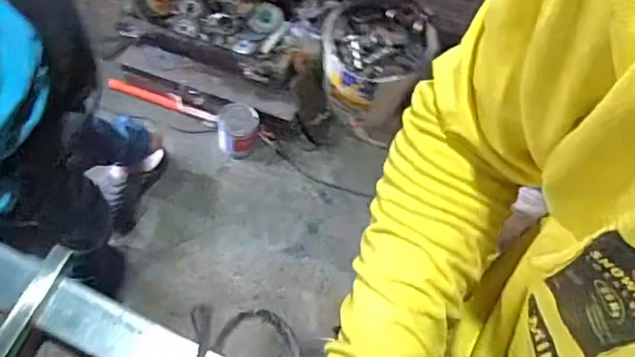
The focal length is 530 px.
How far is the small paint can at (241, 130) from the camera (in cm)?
147.5
